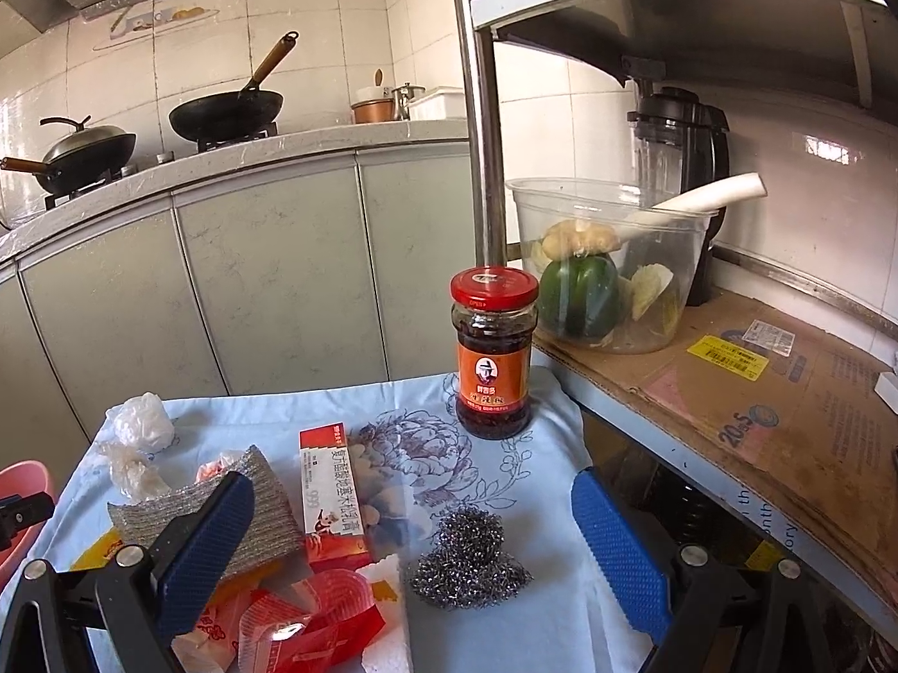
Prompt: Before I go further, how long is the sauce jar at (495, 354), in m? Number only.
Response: 0.144

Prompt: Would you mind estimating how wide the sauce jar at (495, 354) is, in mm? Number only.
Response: 57

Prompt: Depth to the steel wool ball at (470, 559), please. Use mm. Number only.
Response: 210

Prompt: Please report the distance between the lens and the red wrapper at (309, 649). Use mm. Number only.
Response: 156

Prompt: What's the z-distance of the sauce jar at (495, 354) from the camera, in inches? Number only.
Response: 11.4

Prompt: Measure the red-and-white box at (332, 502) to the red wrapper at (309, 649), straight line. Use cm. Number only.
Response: 11.7

